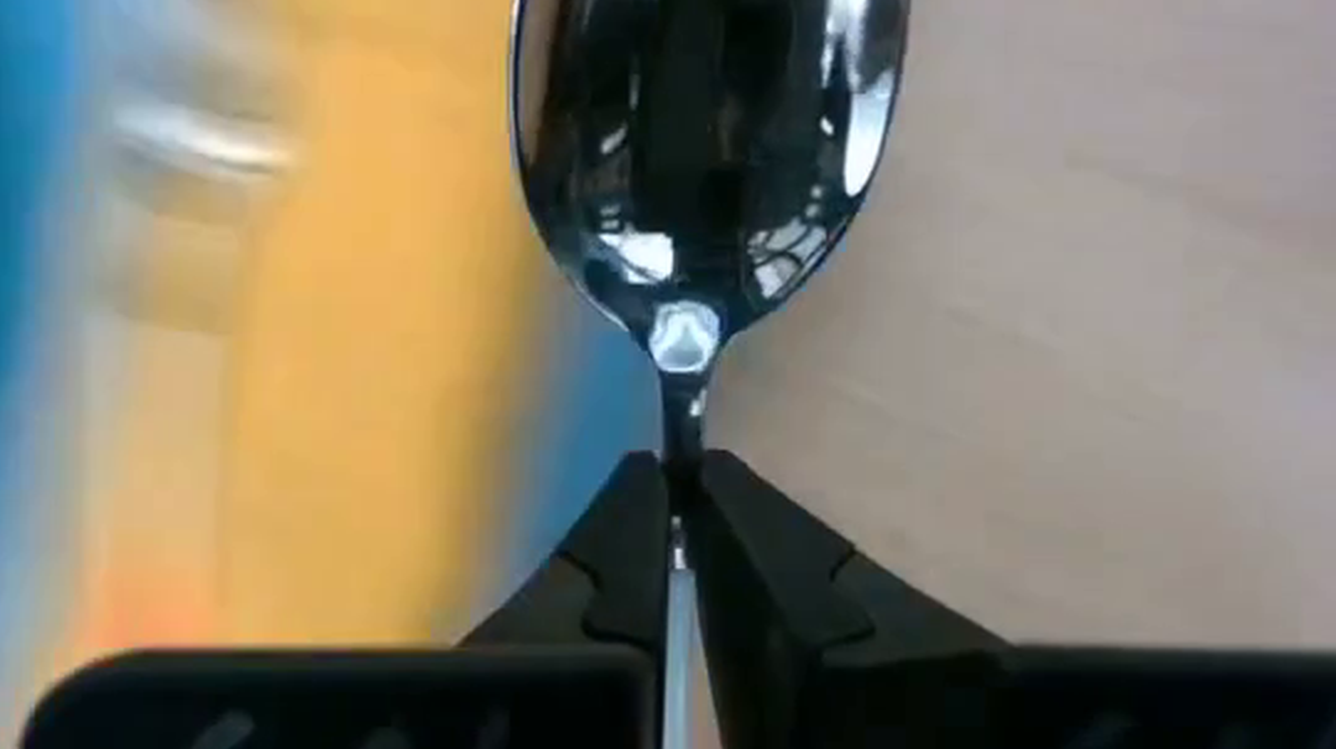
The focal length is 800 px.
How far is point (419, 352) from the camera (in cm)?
15.1
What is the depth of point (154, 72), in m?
0.178
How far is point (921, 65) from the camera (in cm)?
13.0
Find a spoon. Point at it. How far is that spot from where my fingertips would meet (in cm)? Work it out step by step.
Where the fingertips would meet: pixel (668, 481), depth ≈ 10.9 cm
Spoon: pixel (713, 11), depth ≈ 9.3 cm
Ahead = object depth - fingertip depth = 9.3 - 10.9 = -1.6 cm
Right of the fingertips ≈ 0.4 cm
Down from the fingertips ≈ -5.7 cm
Total distance = √(ahead² + right² + down²) = √((-1.6)² + 0.4² + (-5.7)²) = 5.9 cm
